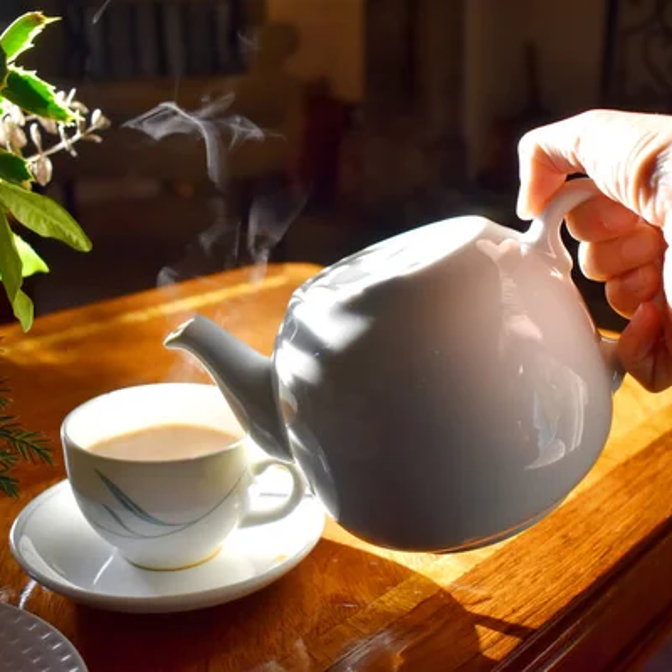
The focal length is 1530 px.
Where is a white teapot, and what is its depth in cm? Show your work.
Pixel: (432, 382)
Endpoints: (237, 415), (610, 351)
Apparent size = √((610 − 237)² + (415 − 351)²) = 378 px
True size ≈ 16.0 cm
Depth = focal length × true size / apparent size = 1530 × 16.0 / 378 = 64.8 cm
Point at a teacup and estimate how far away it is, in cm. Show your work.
Pixel: (167, 472)
Endpoints: (63, 435), (286, 514)
Apparent size = √((286 − 63)² + (514 − 435)²) = 237 px
True size ≈ 11.4 cm
Depth = focal length × true size / apparent size = 1530 × 11.4 / 237 = 73.6 cm
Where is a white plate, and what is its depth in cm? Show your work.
Pixel: (155, 592)
Endpoints: (14, 555), (306, 555)
Apparent size = 306 − 14 = 292 px
True size ≈ 14.3 cm
Depth = focal length × true size / apparent size = 1530 × 14.3 / 292 = 74.9 cm
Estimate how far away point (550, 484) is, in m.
0.661
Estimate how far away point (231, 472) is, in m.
0.729
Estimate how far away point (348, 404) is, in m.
0.638
